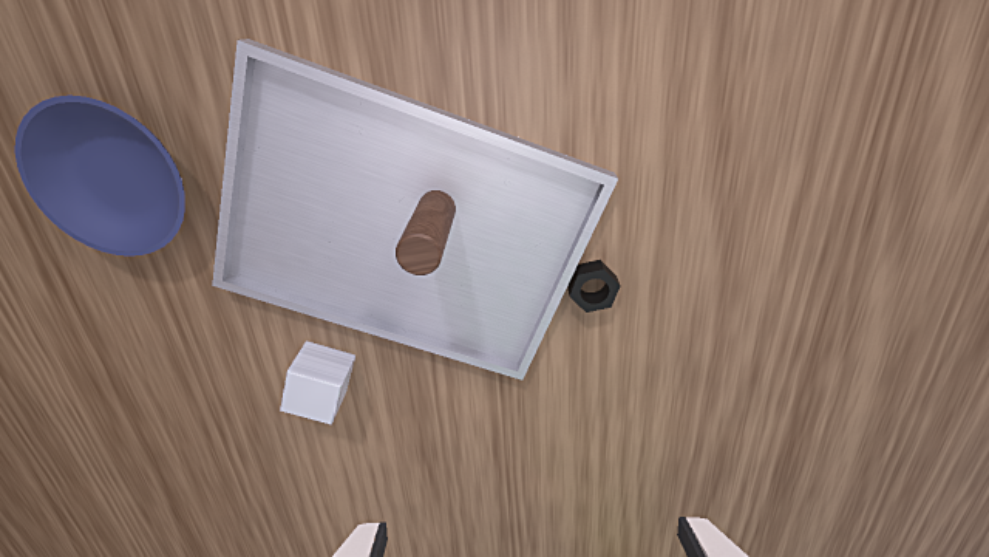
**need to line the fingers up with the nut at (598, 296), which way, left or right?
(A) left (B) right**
B

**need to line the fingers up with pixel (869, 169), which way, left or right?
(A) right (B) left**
A

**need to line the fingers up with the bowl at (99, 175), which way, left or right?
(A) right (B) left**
B

